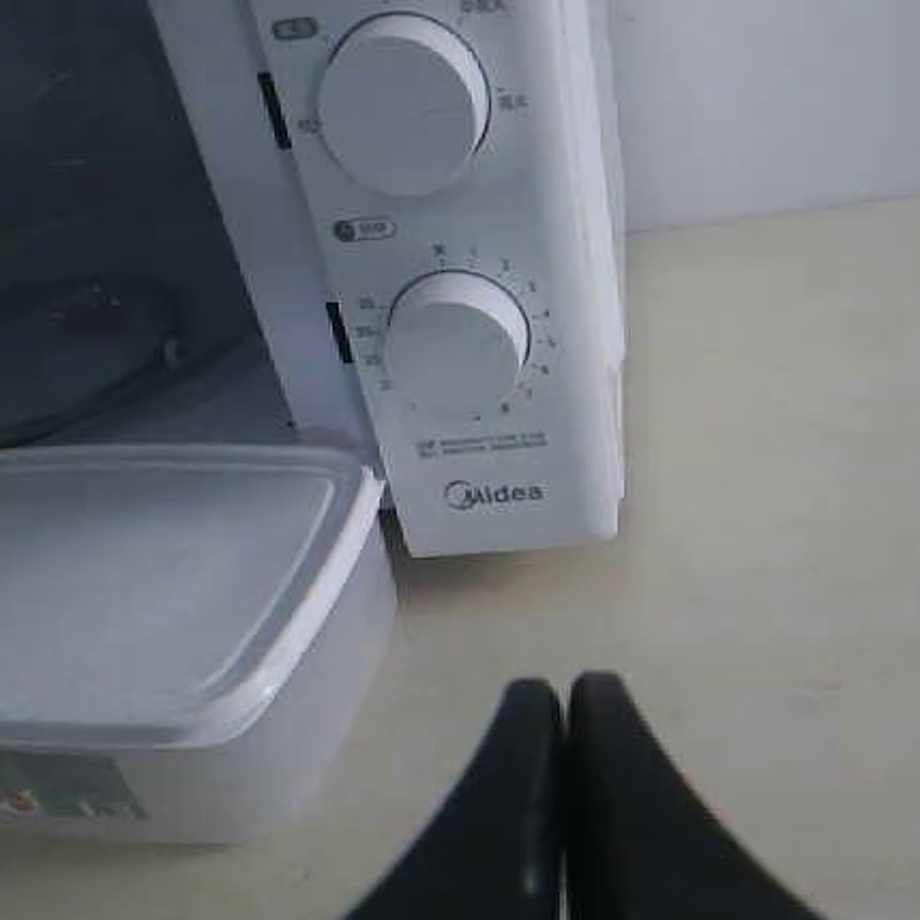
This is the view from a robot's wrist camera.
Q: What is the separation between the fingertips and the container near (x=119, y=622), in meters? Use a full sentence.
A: From the fingertips, the distance to the container near (x=119, y=622) comes to 0.241 meters.
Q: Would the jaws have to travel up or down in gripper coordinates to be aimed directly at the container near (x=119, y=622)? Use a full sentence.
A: For pointing at the container near (x=119, y=622), the required vertical shift in the end effector's frame is down.
